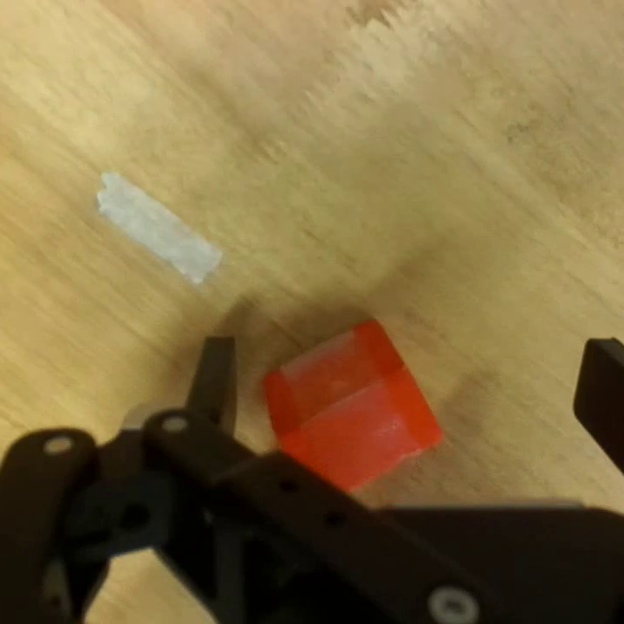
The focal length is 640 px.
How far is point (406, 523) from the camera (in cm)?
8.8
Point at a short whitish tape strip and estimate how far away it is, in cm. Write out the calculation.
Location: (129, 206)
Endpoints: (103, 189), (213, 270)
Size in pixels = √((213 - 103)² + (270 - 189)²) = 137 px
Real size ≈ 3.9 cm
Distance from the camera = focal length · real size / size in pixels = 640 · 3.9 / 137 = 18.2 cm
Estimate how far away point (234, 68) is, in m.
0.179
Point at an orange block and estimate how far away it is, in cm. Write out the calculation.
Location: (352, 421)
Endpoints: (313, 349), (380, 474)
Size in pixels = √((380 - 313)² + (474 - 349)²) = 142 px
Real size ≈ 3.9 cm
Distance from the camera = focal length · real size / size in pixels = 640 · 3.9 / 142 = 17.6 cm
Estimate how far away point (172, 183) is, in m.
0.186
